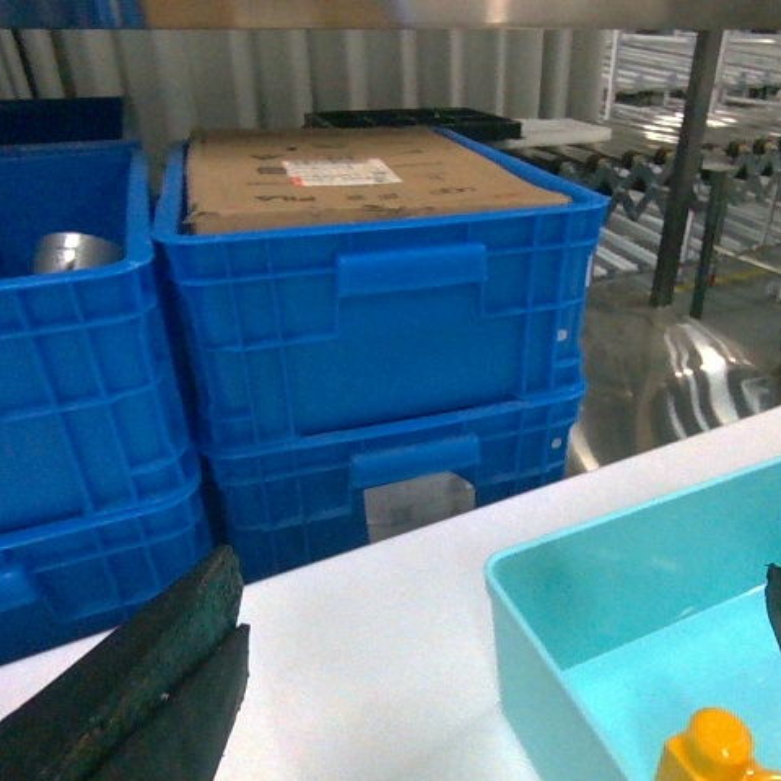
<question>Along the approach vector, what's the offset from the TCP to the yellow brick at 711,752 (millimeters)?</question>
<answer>85 millimeters.</answer>
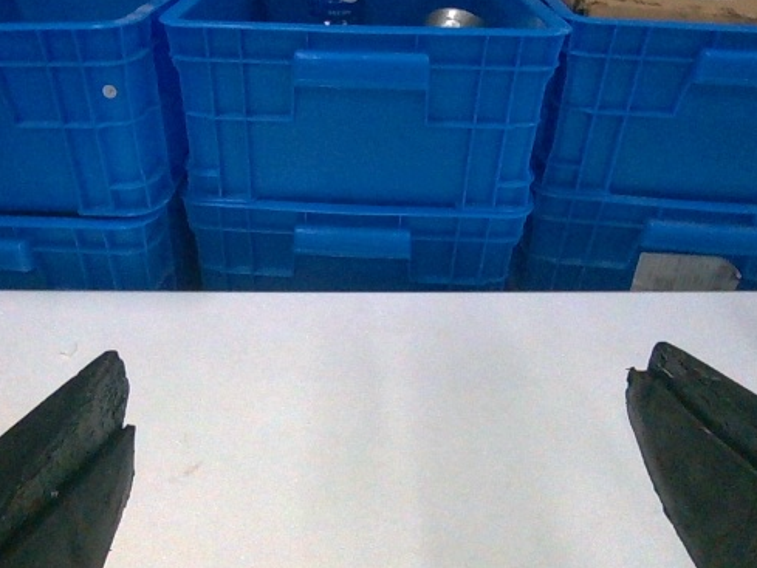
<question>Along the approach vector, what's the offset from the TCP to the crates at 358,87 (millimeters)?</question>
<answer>384 millimeters.</answer>
